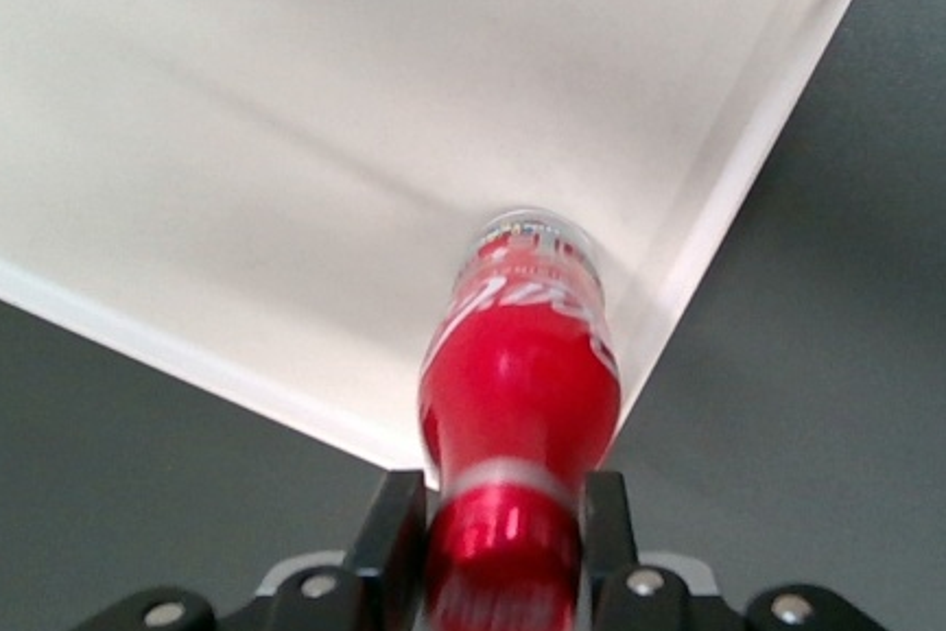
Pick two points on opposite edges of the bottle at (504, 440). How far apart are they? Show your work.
Physical size ≈ 3.9 cm
Edge pixels: (419, 422), (601, 461)
Apparent size = sqrt((601 - 419)^2 + (461 - 422)^2) = 186 px
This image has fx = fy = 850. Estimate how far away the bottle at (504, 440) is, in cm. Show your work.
Depth = focal length * physical size / apparent size = 850 * 3.9 / 186 = 17.8 cm
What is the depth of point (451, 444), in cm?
16.2
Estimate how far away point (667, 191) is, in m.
0.308
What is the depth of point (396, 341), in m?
0.315
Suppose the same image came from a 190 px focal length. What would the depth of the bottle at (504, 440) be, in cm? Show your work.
Depth = focal length * physical size / apparent size = 190 * 3.9 / 186 = 4.0 cm
